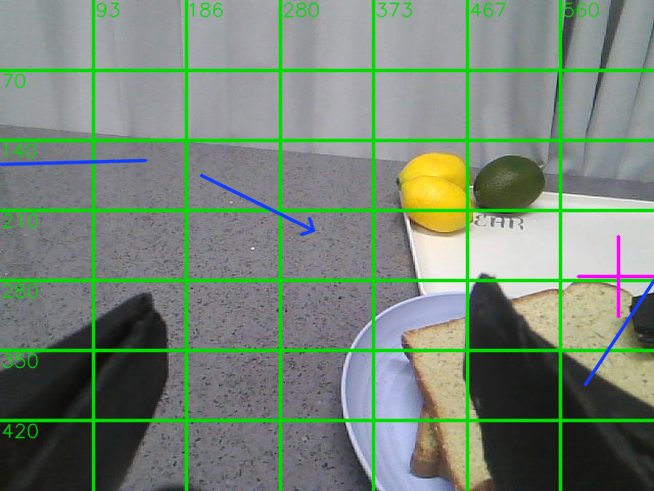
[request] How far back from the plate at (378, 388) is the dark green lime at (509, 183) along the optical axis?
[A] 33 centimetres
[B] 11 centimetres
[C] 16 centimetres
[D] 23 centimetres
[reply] D
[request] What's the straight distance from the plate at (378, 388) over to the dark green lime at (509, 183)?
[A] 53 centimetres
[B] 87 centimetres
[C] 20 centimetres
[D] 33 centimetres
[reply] D
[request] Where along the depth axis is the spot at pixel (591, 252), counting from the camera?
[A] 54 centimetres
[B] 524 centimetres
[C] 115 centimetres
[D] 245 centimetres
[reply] A
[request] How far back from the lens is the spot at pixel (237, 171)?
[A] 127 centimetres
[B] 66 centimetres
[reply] B
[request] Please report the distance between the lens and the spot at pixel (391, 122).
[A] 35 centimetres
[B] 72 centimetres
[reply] B
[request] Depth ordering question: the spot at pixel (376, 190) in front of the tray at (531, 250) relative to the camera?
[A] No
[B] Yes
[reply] A
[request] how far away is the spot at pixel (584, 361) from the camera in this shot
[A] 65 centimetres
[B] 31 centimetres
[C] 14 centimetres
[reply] B
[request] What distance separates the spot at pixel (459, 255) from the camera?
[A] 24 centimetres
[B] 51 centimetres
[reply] B
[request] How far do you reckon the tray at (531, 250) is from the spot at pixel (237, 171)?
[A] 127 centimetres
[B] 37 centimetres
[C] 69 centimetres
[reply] B
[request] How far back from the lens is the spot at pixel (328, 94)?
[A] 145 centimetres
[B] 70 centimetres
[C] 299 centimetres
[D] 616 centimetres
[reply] B
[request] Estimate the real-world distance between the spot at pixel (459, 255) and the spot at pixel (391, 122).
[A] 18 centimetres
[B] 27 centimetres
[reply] B
